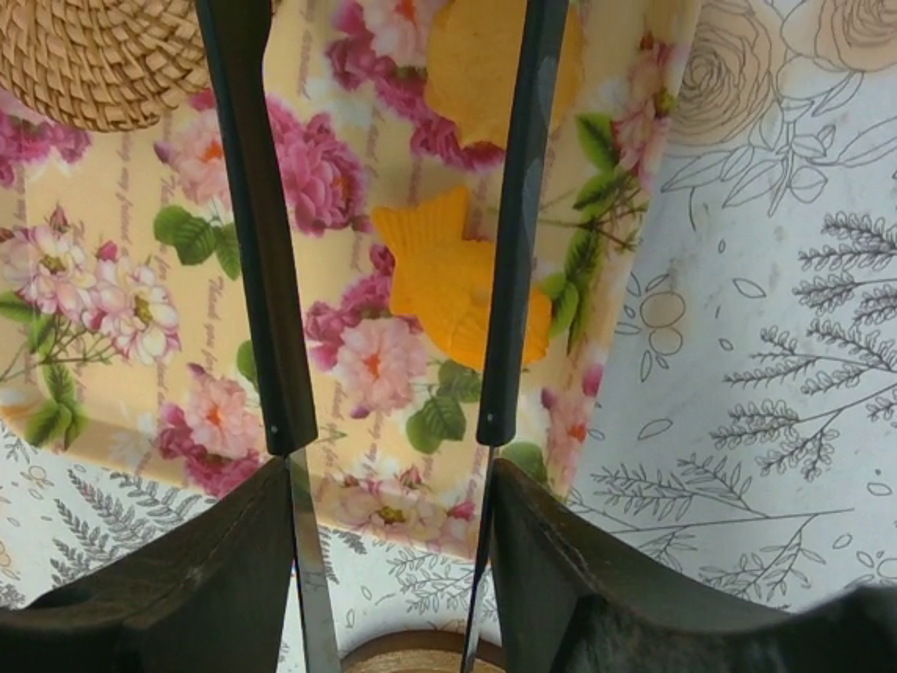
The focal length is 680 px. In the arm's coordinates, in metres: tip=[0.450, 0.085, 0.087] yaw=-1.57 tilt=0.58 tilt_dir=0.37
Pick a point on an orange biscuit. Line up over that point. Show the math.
Orange biscuit: at (453, 284)
Going straight down, the gripper lands at: (450, 362)
Gap right in the picture: about 0.003 m
Gap up in the picture: about 0.029 m
Picture right, in the arm's axes = (cos(yaw), sin(yaw)) = (cos(-1.57), sin(-1.57)) = (0.001, -1.000)
Picture up, in the arm's axes = (-sin(yaw), cos(yaw)) = (1.000, 0.001)
Move = gap right * picture right + gap up * picture up = 0.003 * (0.001, -1.000) + 0.029 * (1.000, 0.001) = (0.029, -0.003) m
Target = tip + move = (0.450, 0.085) + (0.029, -0.003) = (0.479, 0.082) m
Distance to move = sqrt(0.029^2 + (-0.003)^2) = 0.029 m
Lined up to begin with (within 0.02 m)? 0.029 >= 0.02, so no
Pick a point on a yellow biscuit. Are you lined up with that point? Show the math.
Yellow biscuit: at (475, 47)
Going straight down, the gripper lands at: (450, 362)
Gap right in the picture: about 0.008 m
Gap up in the picture: about 0.091 m
Picture right, in the arm's axes = (cos(yaw), sin(yaw)) = (cos(-1.57), sin(-1.57)) = (0.001, -1.000)
Picture up, in the arm's axes = (-sin(yaw), cos(yaw)) = (1.000, 0.001)
Move = gap right * picture right + gap up * picture up = 0.008 * (0.001, -1.000) + 0.091 * (1.000, 0.001) = (0.091, -0.008) m
Target = tip + move = (0.450, 0.085) + (0.091, -0.008) = (0.541, 0.077) m
Distance to move = sqrt(0.091^2 + (-0.008)^2) = 0.091 m
Lined up (within 0.02 m)? 0.091 >= 0.02, so no
